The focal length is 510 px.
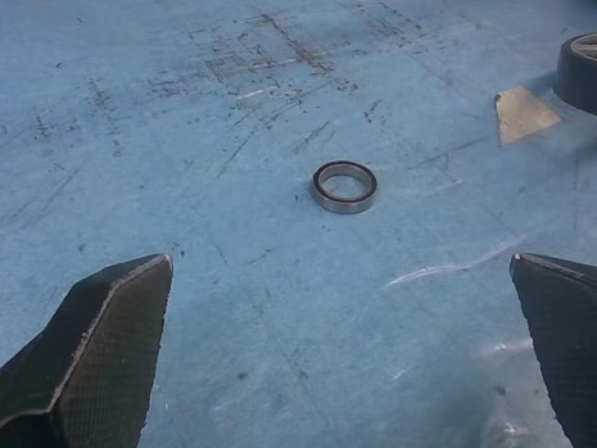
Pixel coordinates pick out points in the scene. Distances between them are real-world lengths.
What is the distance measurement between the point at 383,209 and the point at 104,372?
10.3 centimetres

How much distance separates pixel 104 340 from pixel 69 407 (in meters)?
0.012

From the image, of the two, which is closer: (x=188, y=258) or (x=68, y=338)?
(x=68, y=338)

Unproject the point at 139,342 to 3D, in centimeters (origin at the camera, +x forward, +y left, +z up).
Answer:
(8.4, 2.7, -2.0)

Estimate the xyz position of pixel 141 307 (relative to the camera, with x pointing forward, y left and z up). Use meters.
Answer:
(0.086, 0.027, -0.015)

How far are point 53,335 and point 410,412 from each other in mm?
77

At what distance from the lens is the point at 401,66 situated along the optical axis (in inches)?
8.29

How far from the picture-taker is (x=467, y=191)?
6.30 inches

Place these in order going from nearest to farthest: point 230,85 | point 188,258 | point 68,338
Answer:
1. point 68,338
2. point 188,258
3. point 230,85

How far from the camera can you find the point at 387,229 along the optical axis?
14.9 cm

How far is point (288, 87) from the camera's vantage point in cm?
20.1

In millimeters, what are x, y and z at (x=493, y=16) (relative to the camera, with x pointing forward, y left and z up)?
(239, -91, 97)

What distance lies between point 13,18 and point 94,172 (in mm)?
146

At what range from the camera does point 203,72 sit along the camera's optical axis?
8.39 inches

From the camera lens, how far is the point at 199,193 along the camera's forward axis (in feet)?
0.529

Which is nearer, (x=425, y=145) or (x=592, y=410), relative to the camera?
(x=592, y=410)

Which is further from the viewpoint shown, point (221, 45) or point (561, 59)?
point (221, 45)

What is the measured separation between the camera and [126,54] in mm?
225

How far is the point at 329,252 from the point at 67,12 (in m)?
0.208

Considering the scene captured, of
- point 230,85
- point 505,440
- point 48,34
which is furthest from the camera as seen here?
point 48,34

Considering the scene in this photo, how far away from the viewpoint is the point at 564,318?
84 millimetres

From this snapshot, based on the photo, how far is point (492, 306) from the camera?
13.0 cm

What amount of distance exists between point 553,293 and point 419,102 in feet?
0.400
